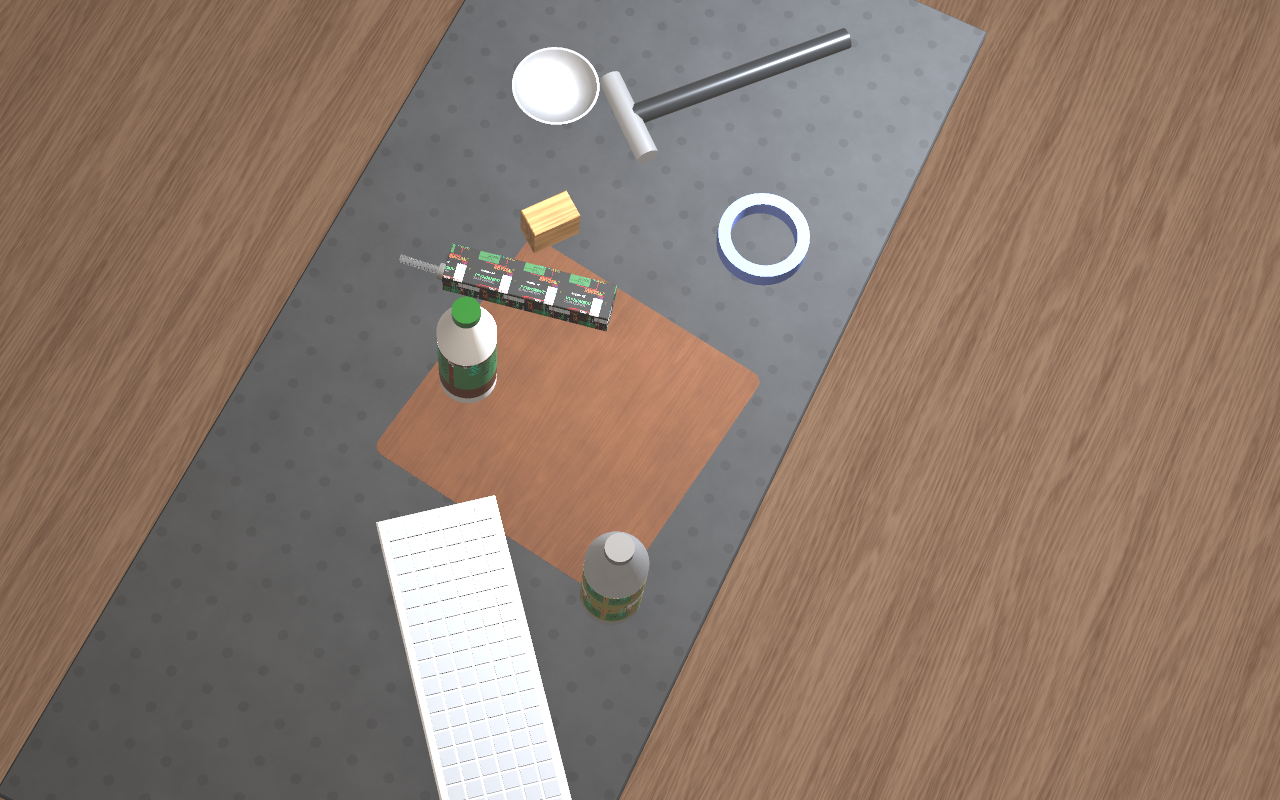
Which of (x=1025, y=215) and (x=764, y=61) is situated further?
(x=1025, y=215)

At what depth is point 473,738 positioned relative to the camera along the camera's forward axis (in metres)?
2.233

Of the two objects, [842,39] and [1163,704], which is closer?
[842,39]

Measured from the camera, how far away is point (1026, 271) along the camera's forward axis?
337.9cm

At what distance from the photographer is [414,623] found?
226.8 cm

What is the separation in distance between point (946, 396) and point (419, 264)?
1.138 m

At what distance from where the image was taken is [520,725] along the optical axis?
88.09 inches

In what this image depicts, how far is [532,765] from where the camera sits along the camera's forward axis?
2.227 metres

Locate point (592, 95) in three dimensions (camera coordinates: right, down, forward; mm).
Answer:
(-55, -351, 2504)

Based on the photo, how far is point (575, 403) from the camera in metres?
2.385

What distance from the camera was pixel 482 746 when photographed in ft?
7.307

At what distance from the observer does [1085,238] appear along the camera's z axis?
3406 mm

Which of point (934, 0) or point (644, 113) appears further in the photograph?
point (934, 0)

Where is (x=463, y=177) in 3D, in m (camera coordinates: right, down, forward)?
(-0.201, -0.253, 2.474)

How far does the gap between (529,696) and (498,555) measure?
15.5cm

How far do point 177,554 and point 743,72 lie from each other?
844 millimetres

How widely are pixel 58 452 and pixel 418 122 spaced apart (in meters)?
0.987
